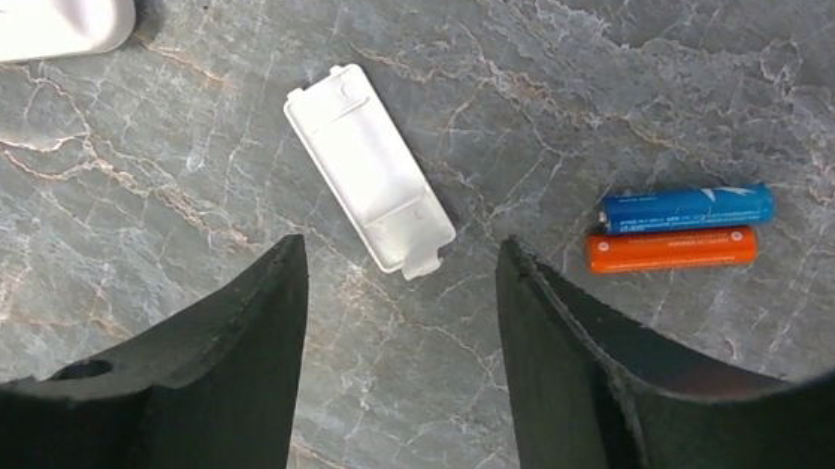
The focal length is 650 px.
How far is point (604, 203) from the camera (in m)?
0.170
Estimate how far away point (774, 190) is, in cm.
17.3
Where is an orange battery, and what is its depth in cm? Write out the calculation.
Pixel: (699, 247)
Opposite edges: (588, 255), (756, 244)
Size in the image = sqrt((756 - 588)^2 + (255 - 244)^2) = 168 px
Physical size: about 4.3 cm
Distance = focal length * physical size / size in the image = 650 * 4.3 / 168 = 16.6 cm
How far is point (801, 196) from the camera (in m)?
0.173
